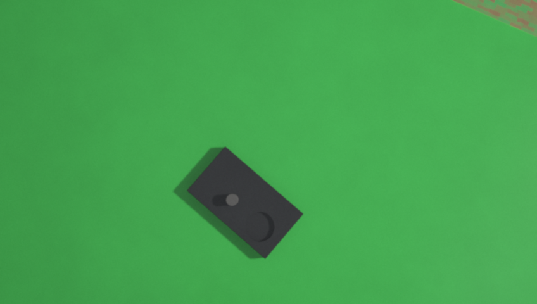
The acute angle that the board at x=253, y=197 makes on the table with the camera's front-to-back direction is 49 deg.
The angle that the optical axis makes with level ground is 86 deg.
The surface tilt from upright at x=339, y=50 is 90 deg.
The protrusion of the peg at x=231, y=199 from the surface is 0.3 inches.
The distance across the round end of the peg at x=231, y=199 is 0.5 inches.
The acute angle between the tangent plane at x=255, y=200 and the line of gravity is 90 deg.
